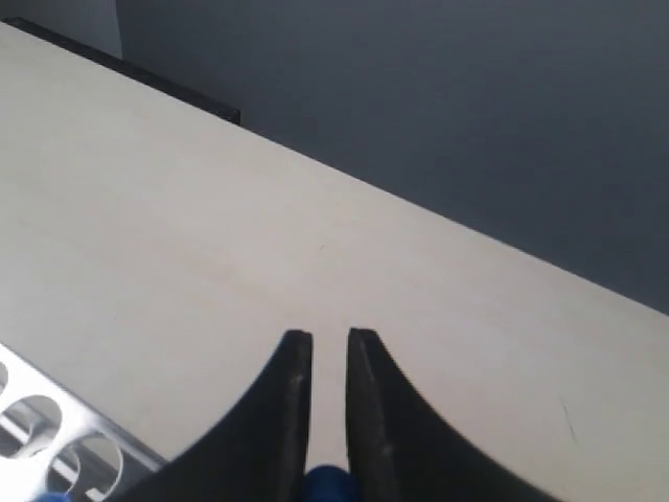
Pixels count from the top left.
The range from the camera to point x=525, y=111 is six hundred thirty-four millimetres.
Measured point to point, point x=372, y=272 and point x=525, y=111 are three hundred seventy-five millimetres apart.
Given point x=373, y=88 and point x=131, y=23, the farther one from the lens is point x=131, y=23.
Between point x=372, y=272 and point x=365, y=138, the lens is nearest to point x=372, y=272.
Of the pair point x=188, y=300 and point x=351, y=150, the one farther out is point x=351, y=150.
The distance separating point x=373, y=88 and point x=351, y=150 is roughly one hundred fourteen millimetres.
